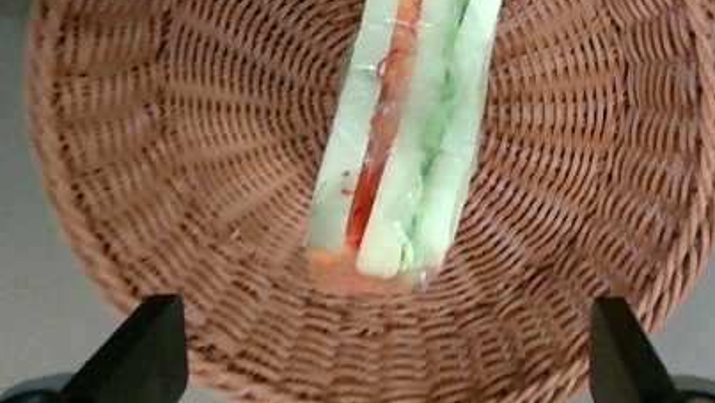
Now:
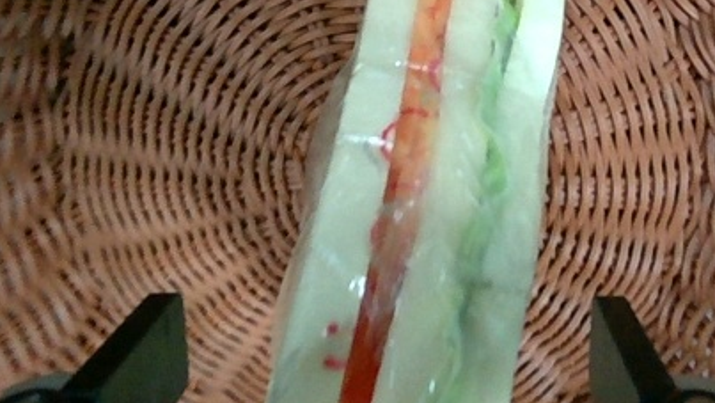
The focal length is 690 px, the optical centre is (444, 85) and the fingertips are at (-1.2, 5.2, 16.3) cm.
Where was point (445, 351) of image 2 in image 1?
[412, 187]
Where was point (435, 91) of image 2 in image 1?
[413, 37]
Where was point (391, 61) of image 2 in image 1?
[384, 19]
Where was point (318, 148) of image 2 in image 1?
[341, 78]
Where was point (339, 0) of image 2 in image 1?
out of view
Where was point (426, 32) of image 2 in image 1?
[408, 0]
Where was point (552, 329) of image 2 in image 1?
[517, 214]
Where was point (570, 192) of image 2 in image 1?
[524, 113]
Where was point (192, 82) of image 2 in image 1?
[254, 41]
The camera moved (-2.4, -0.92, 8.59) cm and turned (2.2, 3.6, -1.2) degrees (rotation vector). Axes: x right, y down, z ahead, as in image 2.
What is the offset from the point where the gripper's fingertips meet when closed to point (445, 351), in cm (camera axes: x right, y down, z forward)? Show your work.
In image 1: (412, 187)
Lens distortion: small
Without the rotation = (412, 187) rotated by (-2.2, -3.6, 1.2) degrees = (366, 214)
Parallax in y = 214 − 351 = -137 px
Pixels from centre = 214 − 85 = 129 px
Depth = (focal length × move down − pixels from centre × move ahead) / parallax = (690 × (-0.92) − 129 × 8.59) / (-137) = (-634.8 − 1108.11) / (-137) = -1742.91 / (-137) = 12.7 cm
Right of the camera = (x − centre x) × depth / focal length = (445 − 444) × 12.7 / 690 = 0.0 cm
Down from the camera = (y − centre y) × depth / focal length = (351 − 85) × 12.7 / 690 = 4.9 cm
Offset = (right, down, depth) − fingertips = (0.0, 4.9, 12.7) − (-1.2, 5.2, 16.3) = (1.2, -0.3, -3.6) cm
Would the fingertips close on that exact spot? maybe
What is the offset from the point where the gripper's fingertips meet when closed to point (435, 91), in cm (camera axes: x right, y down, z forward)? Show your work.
In image 1: (413, 37)
Lens distortion: small
Without the rotation = (413, 37) rotated by (-2.2, -3.6, 1.2) degrees = (370, 62)
Parallax in x = 370 − 435 = -65 px
Pixels from centre = 370 − 444 = -74 px
Depth = (focal length × move right − pixels from centre × move ahead) / parallax = (690 × (-2.4) − (-74) × 8.59) / (-65) = (-1656 − (-635.66)) / (-65) = -1020.34 / (-65) = 15.7 cm
Right of the camera = (x − centre x) × depth / focal length = (435 − 444) × 15.7 / 690 = -0.2 cm
Down from the camera = (y − centre y) × depth / focal length = (91 − 85) × 15.7 / 690 = 0.1 cm
Offset = (right, down, depth) − fingertips = (-0.2, 0.1, 15.7) − (-1.2, 5.2, 16.3) = (1.0, -5.1, -0.6) cm
Would the fingertips close on that exact spot? no
